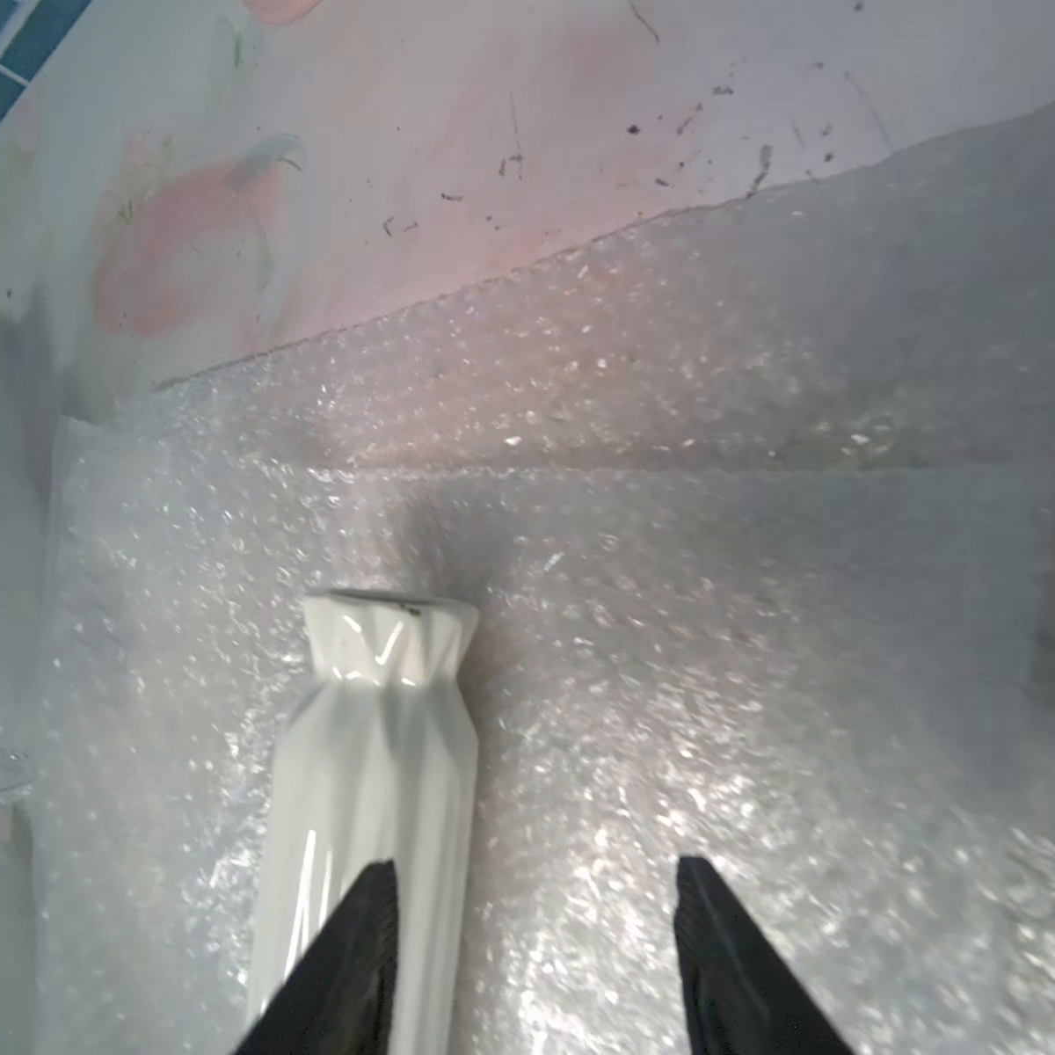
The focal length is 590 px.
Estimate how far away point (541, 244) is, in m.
0.198
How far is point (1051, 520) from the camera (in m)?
0.129
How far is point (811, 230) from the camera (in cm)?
15.6
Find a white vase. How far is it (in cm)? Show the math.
Position in the image: (375, 756)
Endpoints: (270, 810), (469, 833)
Size in pixels = sqrt((469 - 270)^2 + (833 - 810)^2) = 200 px
Physical size: about 5.7 cm
Distance from the camera = focal length * physical size / size in pixels = 590 * 5.7 / 200 = 16.8 cm
